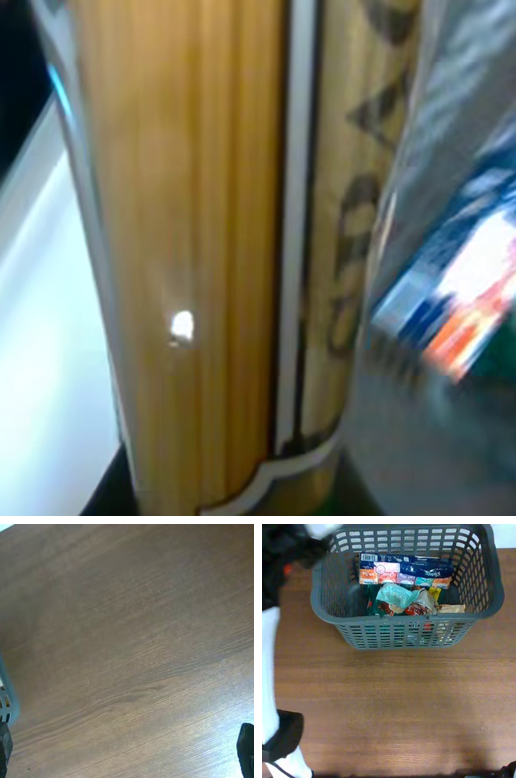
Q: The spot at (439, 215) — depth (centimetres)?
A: 41.7 cm
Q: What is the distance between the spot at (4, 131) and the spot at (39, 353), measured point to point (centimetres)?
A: 17.8 cm
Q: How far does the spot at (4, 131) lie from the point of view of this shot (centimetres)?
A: 39.0 cm
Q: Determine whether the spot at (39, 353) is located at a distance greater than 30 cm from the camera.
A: yes
